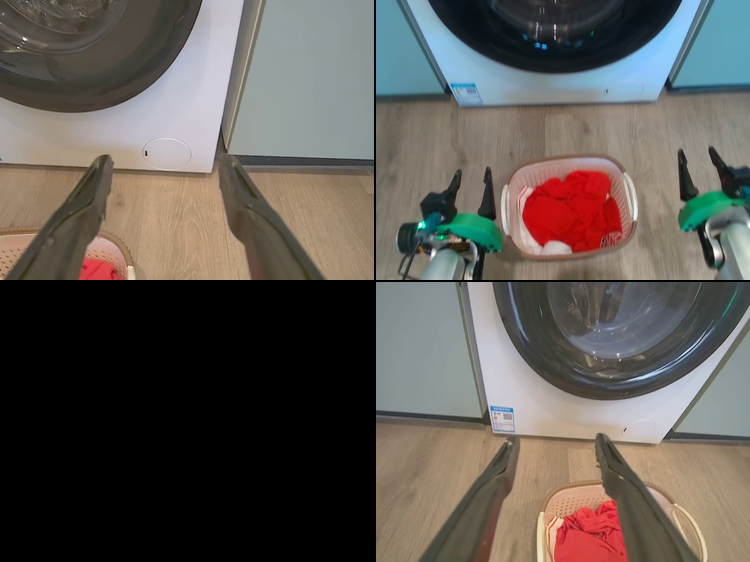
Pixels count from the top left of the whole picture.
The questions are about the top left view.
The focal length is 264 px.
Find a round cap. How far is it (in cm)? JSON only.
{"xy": [167, 153], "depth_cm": 61.1}
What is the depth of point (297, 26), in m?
0.426
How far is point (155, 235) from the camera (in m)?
0.554
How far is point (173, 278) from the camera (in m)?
0.491
